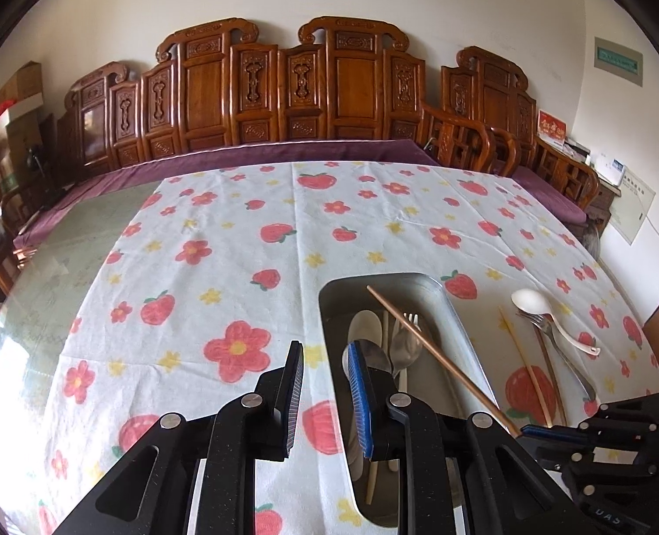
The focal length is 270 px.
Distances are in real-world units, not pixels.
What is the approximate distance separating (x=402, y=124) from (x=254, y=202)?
1024 millimetres

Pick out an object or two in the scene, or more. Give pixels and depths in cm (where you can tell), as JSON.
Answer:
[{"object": "metal tray", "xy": [444, 324], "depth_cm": 24.0}, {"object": "flowered cloth", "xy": [223, 255], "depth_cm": 35.1}, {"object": "glass table", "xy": [56, 282]}]

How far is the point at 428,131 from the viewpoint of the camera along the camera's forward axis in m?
1.093

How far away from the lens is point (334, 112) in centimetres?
109.7

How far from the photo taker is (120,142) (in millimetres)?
981

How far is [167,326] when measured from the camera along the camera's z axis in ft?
0.851

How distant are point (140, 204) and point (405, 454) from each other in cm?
63.6

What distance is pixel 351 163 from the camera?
61.8 cm

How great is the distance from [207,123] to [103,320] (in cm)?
112.2

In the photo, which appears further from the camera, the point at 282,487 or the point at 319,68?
the point at 319,68

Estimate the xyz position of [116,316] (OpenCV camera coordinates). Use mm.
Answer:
(-273, 58, 261)

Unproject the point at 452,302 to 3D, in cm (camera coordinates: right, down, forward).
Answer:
(15.0, 4.1, 30.2)

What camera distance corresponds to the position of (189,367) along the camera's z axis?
22.6 centimetres

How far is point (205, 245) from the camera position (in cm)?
36.7

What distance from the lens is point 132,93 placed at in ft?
2.868

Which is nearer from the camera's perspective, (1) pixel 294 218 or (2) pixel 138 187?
(1) pixel 294 218

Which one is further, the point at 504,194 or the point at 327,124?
the point at 327,124

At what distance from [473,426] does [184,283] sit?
1.108ft
